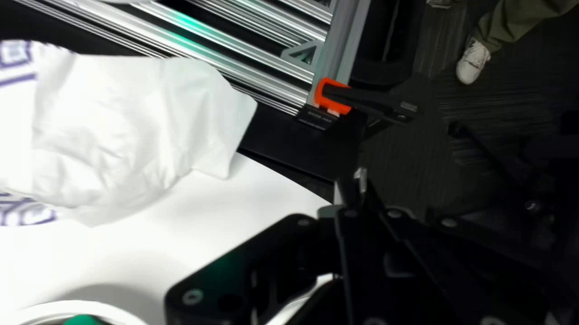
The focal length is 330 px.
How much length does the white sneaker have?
17.2cm
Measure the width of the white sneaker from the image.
9.2cm
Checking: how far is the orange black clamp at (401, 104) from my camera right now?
31.7cm
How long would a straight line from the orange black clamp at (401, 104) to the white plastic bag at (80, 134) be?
27.9cm
